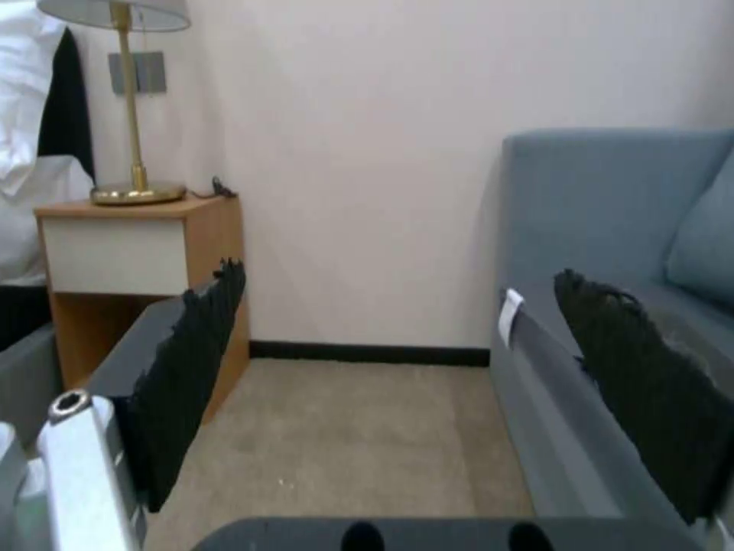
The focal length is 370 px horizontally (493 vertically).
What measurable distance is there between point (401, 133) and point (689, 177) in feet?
2.443

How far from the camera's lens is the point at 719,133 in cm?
89.6

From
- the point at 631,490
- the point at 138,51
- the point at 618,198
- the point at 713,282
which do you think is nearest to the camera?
the point at 631,490

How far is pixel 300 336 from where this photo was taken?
128.4 centimetres

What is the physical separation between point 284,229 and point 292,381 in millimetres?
372

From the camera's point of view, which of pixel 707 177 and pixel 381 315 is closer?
pixel 707 177

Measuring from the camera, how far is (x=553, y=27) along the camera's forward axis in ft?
3.437

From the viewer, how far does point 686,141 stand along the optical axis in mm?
906

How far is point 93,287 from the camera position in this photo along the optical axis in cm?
94.2

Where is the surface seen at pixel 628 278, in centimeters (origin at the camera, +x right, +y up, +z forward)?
(67.2, -0.3, 94.8)

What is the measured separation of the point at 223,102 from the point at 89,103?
0.446 meters

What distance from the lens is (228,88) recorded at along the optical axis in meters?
1.163

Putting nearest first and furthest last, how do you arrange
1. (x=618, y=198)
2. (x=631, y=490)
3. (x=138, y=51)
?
1. (x=631, y=490)
2. (x=618, y=198)
3. (x=138, y=51)

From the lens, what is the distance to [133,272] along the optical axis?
0.927 metres

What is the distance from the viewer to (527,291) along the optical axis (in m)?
0.847

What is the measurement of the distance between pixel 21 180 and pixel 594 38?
1568mm

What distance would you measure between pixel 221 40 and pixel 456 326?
1008 mm

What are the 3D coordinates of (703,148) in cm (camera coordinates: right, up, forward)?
(82.1, 23.7, 90.1)

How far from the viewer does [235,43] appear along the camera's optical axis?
3.726ft

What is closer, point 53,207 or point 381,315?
point 53,207

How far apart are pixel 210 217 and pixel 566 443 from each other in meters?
0.919

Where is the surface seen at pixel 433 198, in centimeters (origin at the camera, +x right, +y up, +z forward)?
(20.8, 18.6, 116.7)
